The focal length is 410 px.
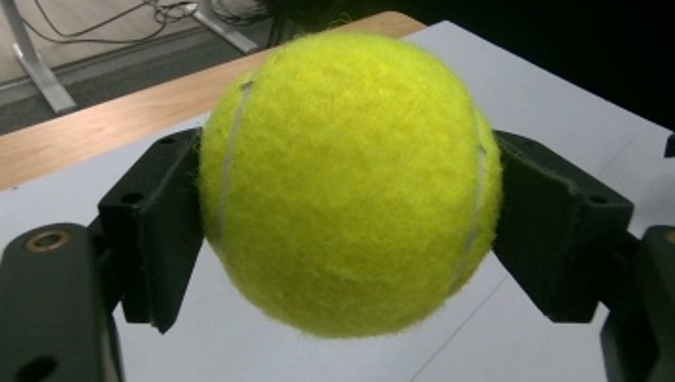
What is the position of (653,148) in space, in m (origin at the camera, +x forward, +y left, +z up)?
(0.481, -0.357, 0.048)

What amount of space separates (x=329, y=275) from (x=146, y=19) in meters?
2.31

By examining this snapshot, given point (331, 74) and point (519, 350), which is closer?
point (331, 74)

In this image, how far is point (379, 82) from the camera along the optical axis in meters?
0.06

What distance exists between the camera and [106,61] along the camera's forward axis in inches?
66.20

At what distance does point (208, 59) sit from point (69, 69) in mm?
562

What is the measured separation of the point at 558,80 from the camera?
1.853ft

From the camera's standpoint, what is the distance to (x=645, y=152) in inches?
18.60

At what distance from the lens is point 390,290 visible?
6.5 centimetres

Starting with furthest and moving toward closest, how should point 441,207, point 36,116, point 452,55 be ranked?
point 36,116 > point 452,55 > point 441,207

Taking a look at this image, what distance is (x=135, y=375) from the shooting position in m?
0.23

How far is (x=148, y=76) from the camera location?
164.4 cm

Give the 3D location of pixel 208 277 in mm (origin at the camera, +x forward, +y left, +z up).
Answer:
(281, 90, -60)

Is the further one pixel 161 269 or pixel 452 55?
pixel 452 55

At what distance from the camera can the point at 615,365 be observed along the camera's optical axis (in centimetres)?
7.1

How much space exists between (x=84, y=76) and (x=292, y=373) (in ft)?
5.76

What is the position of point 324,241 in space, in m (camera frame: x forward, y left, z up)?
(0.061, 0.002, -0.007)

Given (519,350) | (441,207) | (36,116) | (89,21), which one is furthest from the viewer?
(89,21)

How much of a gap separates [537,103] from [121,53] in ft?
5.82

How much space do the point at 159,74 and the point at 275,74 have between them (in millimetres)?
1815

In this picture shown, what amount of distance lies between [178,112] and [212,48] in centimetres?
160.3

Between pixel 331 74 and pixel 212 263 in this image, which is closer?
pixel 331 74

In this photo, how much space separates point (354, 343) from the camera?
0.865 ft
